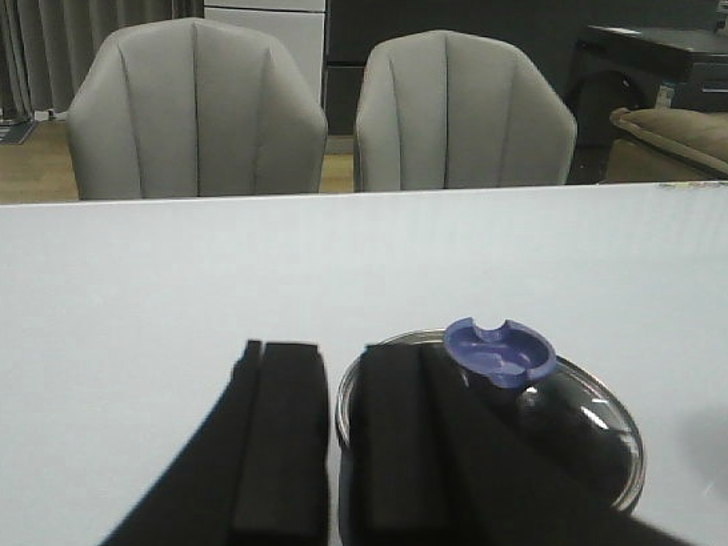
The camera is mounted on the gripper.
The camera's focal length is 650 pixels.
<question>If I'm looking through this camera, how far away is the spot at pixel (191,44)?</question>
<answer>1276 millimeters</answer>
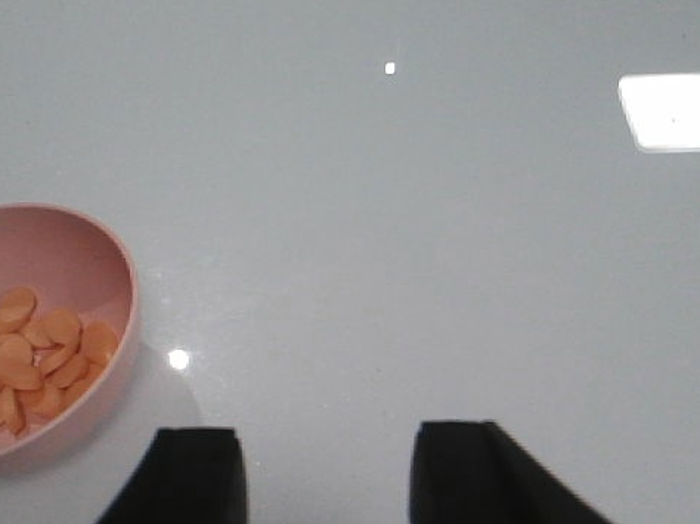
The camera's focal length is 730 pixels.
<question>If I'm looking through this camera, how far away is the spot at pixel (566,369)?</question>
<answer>345 millimeters</answer>
